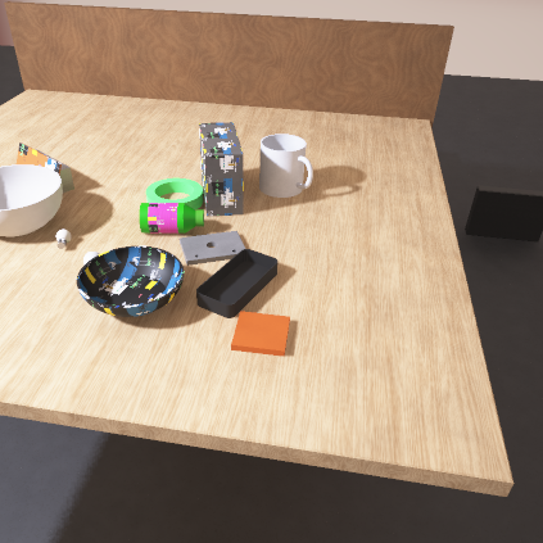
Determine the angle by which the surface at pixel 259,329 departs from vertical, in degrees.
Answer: 90
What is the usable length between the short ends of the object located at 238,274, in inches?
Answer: 6
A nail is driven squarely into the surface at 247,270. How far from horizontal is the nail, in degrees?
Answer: 89
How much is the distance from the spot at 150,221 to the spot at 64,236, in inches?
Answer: 6
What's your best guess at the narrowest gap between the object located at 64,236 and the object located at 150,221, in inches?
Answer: 5
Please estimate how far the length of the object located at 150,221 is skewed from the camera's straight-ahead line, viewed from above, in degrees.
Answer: 86
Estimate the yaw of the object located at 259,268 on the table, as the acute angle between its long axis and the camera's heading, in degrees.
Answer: 29
